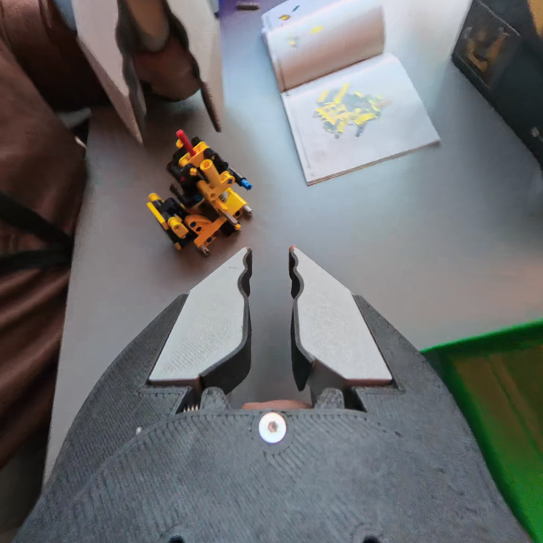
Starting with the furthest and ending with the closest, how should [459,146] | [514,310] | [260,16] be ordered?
[260,16], [459,146], [514,310]

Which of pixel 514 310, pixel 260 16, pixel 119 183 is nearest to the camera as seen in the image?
pixel 514 310

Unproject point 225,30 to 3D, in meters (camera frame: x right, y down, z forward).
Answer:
(-0.060, -0.313, 0.296)

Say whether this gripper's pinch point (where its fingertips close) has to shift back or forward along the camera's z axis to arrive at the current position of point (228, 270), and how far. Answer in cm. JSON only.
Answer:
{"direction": "back", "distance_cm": 4.2}

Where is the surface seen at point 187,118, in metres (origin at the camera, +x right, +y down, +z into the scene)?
(-0.095, -0.171, 0.256)

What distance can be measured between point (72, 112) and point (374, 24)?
1.305ft

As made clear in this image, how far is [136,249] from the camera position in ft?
0.693

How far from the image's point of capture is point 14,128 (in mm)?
209

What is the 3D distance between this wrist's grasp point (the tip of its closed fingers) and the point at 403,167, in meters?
0.120

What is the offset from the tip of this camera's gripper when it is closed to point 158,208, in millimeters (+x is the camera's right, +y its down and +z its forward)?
(-82, -32, 14)

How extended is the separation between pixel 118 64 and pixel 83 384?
0.734ft

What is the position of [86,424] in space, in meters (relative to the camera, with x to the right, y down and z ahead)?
(-0.044, 0.036, 0.054)

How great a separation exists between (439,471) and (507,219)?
16.6cm

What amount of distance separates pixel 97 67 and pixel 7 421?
0.285 meters

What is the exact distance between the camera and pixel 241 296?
9.5 cm

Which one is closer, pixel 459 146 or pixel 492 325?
pixel 492 325

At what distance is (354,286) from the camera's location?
5.96 inches

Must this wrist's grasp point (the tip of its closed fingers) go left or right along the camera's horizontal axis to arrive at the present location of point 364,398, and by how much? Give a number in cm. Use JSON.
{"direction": "right", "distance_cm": 2.4}

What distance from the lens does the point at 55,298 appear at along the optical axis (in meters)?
0.215

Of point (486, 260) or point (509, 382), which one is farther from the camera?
point (486, 260)

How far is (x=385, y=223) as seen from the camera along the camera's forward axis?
0.161 metres

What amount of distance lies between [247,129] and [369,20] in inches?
5.48

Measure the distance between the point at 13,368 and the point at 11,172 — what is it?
17.1 centimetres

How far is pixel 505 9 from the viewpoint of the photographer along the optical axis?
0.466 feet

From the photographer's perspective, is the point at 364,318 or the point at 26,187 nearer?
the point at 364,318

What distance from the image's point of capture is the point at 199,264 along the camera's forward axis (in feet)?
0.619

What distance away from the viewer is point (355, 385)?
6.3cm
